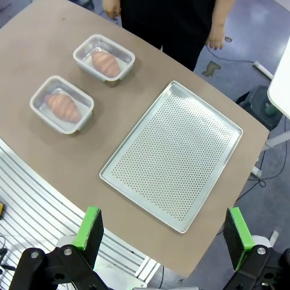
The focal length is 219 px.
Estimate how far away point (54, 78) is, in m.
0.603
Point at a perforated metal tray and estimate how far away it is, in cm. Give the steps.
Pixel: (173, 154)
Opposite edges: (134, 126), (214, 184)
Size in pixels = sqrt((214 - 134)^2 + (184 - 126)^2) = 99 px
Actual size ≈ 30.9 cm
Distance = focal length * actual size / size in pixels = 219 * 30.9 / 99 = 68.4 cm
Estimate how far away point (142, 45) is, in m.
0.751
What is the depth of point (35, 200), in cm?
68.8
